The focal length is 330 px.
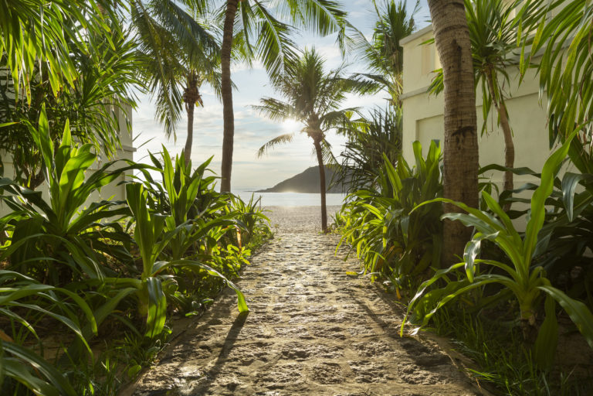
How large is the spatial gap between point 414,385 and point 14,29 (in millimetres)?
3169

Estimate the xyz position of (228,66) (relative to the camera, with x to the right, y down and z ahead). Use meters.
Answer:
(-1.25, -2.41, 6.06)

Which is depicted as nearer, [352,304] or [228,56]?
[352,304]

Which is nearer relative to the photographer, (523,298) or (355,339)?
(523,298)

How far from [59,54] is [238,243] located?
9.59ft

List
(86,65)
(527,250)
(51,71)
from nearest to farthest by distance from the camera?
(527,250), (51,71), (86,65)

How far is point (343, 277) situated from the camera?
362cm

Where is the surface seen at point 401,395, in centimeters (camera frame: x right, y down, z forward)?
(48, 90, 151)

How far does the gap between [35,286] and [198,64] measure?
8008 millimetres

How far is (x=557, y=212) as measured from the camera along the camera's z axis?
234 centimetres

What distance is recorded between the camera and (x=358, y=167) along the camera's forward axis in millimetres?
7242

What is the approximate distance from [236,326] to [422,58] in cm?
546

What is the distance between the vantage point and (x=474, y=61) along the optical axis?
11.0 feet

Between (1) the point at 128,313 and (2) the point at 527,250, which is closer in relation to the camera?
(2) the point at 527,250

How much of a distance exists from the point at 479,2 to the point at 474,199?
203 cm

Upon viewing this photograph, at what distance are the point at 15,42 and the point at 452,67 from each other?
119 inches

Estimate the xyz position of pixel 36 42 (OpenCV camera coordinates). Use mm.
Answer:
(-1881, -1121, 2396)

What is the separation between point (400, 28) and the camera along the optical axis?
10.8 m

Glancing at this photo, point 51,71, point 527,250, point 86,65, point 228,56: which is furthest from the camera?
point 228,56

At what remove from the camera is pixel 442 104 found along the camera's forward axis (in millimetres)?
5281

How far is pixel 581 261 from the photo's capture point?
1922mm

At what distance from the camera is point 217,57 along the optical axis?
888 centimetres

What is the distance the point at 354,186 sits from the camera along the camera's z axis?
282 inches
